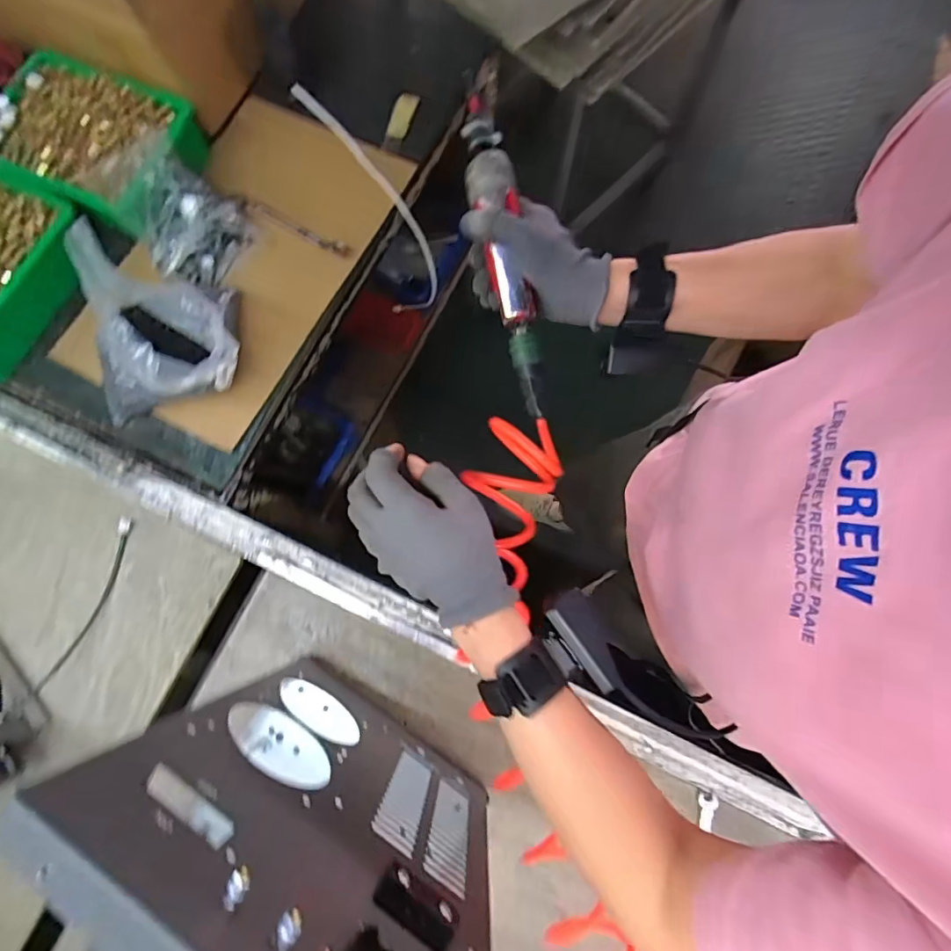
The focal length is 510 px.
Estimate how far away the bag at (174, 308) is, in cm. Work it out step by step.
Opposite edges: (82, 216), (136, 417)
Physical size ≈ 23.7 cm
Apparent size = √((136 - 82)² + (417 - 216)²) = 208 px
Distance = focal length · physical size / apparent size = 510 · 23.7 / 208 = 58.1 cm
